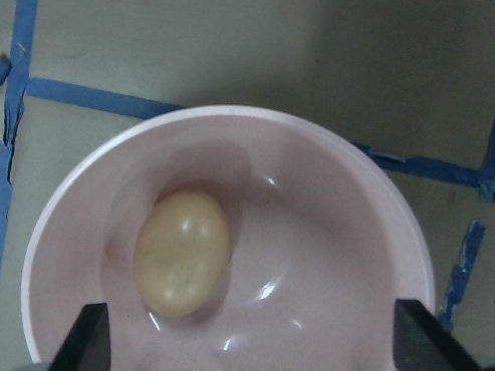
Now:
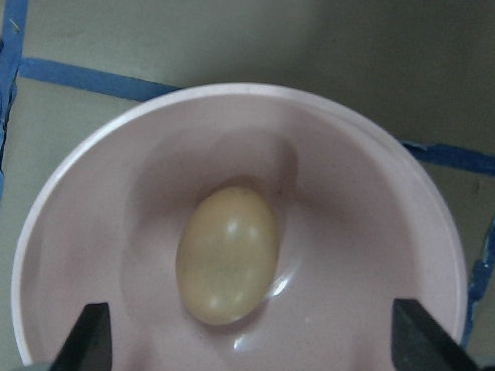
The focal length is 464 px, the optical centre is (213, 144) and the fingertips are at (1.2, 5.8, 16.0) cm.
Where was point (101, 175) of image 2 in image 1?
[102, 187]
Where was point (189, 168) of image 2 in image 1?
[183, 179]
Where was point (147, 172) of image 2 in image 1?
[144, 184]
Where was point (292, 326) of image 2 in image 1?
[281, 327]
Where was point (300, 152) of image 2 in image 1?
[285, 166]
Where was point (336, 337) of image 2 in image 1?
[322, 337]
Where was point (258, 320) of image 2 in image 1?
[249, 321]
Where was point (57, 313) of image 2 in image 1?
[62, 314]
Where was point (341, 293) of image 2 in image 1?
[327, 296]
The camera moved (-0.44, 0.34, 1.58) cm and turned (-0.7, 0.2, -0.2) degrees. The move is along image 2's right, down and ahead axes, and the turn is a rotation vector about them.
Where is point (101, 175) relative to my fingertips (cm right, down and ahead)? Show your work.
Same point in image 1: (102, 187)
Lens distortion: small
Corrected for the turn = (102, 187) rotated by (0.7, -0.2, 0.2) degrees = (100, 181)
Parallax in y = 181 - 175 = 6 px, too small to triangulate
Depth by eye ~ 16.9 cm
Right of the camera = (x - centre x) * depth / focal length = (101 - 213) * 16.9 / 464 = -4.1 cm
Down from the camera = (y - centre y) * depth / focal length = (175 - 144) * 16.9 / 464 = 1.1 cm
From the fingertips = (right, down, depth) - fingertips = (-4.1, 1.1, 16.9) - (1.2, 5.8, 16.0) = (-5.3, -4.7, 0.9) cm
Between the fingers? no
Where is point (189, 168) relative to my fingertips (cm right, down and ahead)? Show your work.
Same point in image 1: (183, 179)
Lens distortion: small
Corrected for the turn = (183, 179) rotated by (0.7, -0.2, 0.2) degrees = (181, 173)
Parallax in x = 181 - 189 = -8 px, too small to triangulate
Depth by eye ~ 20.5 cm
Right of the camera = (x - centre x) * depth / focal length = (189 - 213) * 20.5 / 464 = -1.1 cm
Down from the camera = (y - centre y) * depth / focal length = (168 - 144) * 20.5 / 464 = 1.1 cm
From the fingertips = (right, down, depth) - fingertips = (-1.1, 1.1, 20.5) - (1.2, 5.8, 16.0) = (-2.3, -4.7, 4.5) cm
Between the fingers? no
